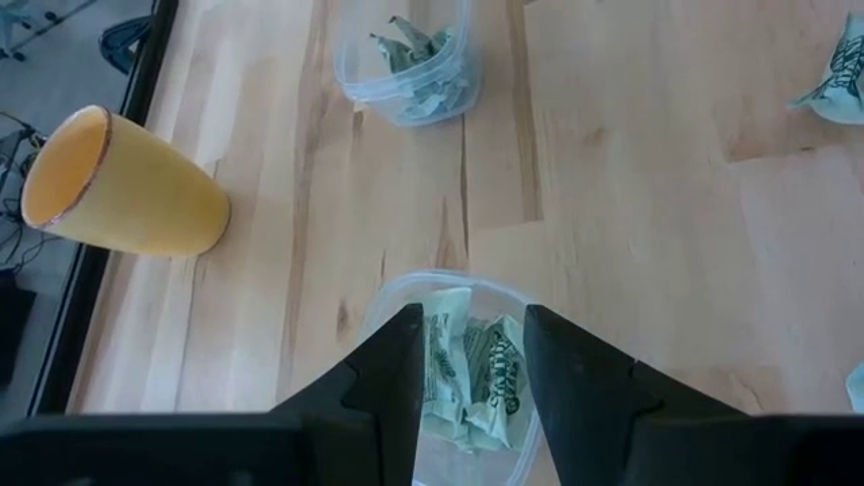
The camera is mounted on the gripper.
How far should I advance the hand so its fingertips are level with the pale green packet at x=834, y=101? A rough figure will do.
4 inches

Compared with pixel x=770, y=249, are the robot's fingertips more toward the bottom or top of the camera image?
bottom

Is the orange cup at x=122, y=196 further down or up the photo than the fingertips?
up

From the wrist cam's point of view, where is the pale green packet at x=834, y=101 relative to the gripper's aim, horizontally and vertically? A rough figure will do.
right by 6 inches and up by 2 inches

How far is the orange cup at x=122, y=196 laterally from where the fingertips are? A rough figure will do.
left by 8 inches

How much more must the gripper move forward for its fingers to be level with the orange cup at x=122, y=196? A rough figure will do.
7 inches

